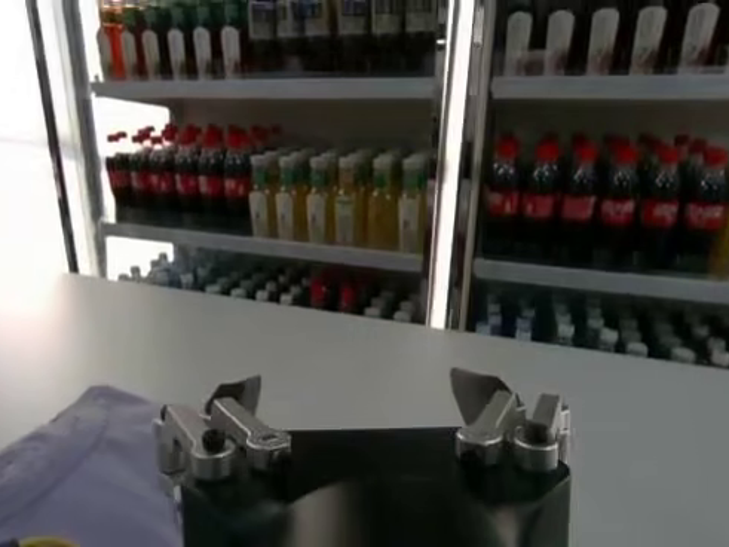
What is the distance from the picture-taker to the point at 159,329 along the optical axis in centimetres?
53.0

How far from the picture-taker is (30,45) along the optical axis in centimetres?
195.7

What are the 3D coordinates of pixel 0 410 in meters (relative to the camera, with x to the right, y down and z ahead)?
(-0.295, 0.111, 0.383)

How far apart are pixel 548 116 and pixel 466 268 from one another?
469mm

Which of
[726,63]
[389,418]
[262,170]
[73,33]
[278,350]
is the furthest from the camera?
[73,33]

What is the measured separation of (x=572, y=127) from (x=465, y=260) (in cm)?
47.3

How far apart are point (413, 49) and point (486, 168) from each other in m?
0.289

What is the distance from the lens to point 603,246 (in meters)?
0.975

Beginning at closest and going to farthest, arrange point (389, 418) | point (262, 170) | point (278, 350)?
point (389, 418)
point (278, 350)
point (262, 170)

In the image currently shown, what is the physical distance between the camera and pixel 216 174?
3.884ft

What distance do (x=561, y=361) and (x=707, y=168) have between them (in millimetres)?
647

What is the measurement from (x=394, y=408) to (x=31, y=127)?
7.704ft

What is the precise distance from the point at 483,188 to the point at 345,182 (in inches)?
11.71

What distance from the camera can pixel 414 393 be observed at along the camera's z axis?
42.5cm

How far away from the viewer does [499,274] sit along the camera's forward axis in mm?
1017

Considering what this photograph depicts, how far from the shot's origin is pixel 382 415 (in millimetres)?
393

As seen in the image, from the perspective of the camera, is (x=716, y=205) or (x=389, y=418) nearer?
(x=389, y=418)

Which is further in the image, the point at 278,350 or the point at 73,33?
the point at 73,33

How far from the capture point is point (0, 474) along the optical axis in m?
0.308

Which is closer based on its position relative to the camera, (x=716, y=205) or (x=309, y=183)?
(x=716, y=205)

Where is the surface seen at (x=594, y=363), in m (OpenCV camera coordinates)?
(0.222, 0.087, 0.481)

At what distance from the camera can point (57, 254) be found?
2.237 m

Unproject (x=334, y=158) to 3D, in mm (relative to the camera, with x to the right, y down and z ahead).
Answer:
(-71, -270, 1160)
